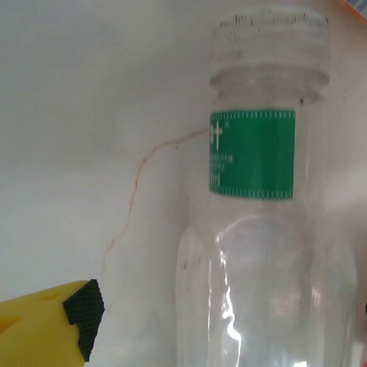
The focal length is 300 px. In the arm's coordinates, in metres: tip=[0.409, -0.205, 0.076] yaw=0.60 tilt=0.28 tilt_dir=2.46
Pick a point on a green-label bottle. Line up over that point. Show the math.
Green-label bottle: at (254, 153)
Where the gripper would land: (241, 235)
Error right in the picture: about 0.007 m
Error up in the picture: about 0.044 m
Picture right, in the arm's axes = (cos(yaw), sin(yaw)) = (cos(0.60), sin(0.60)) = (0.825, 0.565)
Picture up, in the arm's axes = (-sin(yaw), cos(yaw)) = (-0.565, 0.825)
Move = error right * picture right + error up * picture up = 0.007 * (0.825, 0.565) + 0.044 * (-0.565, 0.825) = (-0.019, 0.040) m
Goal = tip + move = (0.409, -0.205) + (-0.019, 0.040) = (0.390, -0.165) m
Length of the move = sqrt((-0.019)^2 + 0.040^2) = 0.044 m
Already lined up (within 0.02 m)? 0.044 >= 0.02, so no
